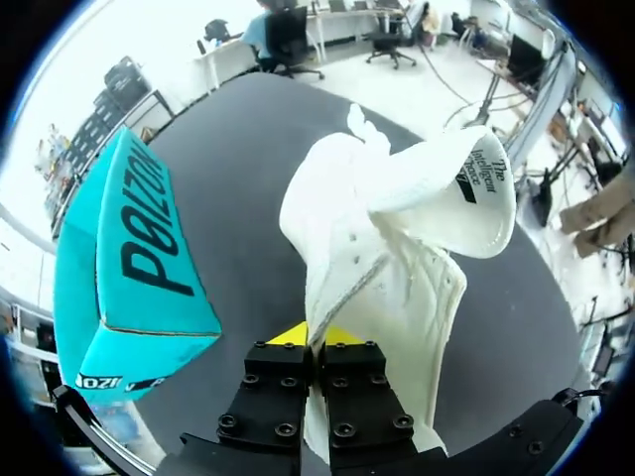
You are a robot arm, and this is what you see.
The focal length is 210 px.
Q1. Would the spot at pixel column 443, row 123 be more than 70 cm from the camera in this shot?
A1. yes

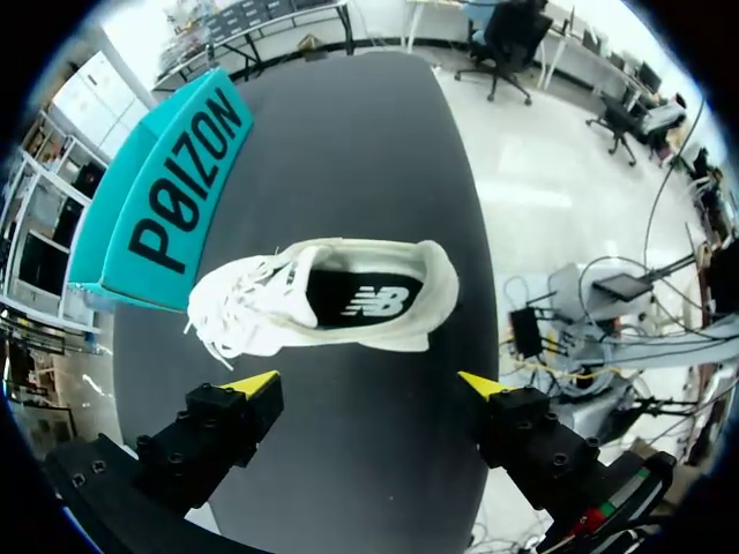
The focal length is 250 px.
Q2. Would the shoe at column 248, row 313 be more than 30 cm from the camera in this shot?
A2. no

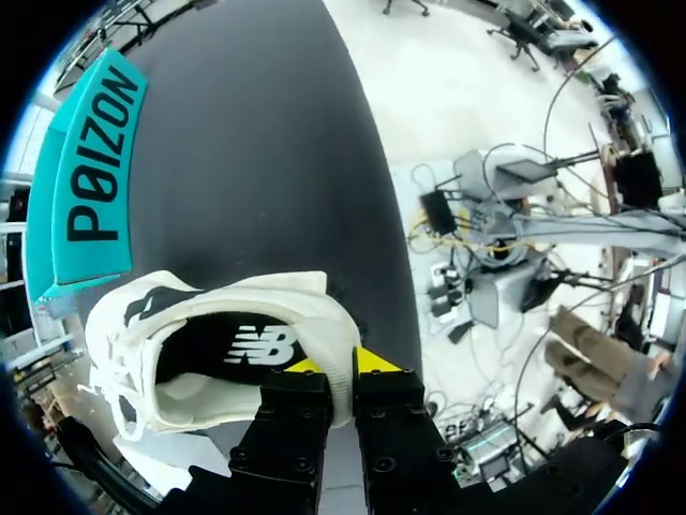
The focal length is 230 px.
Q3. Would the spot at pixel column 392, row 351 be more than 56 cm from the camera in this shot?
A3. no

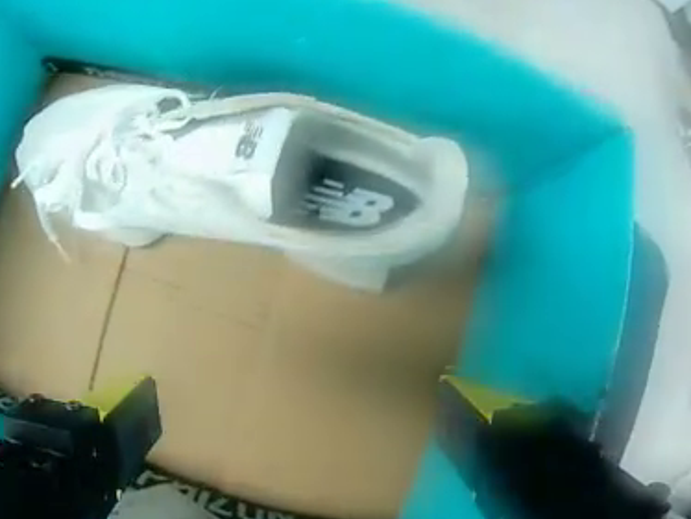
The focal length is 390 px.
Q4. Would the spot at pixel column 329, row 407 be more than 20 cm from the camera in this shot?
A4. yes

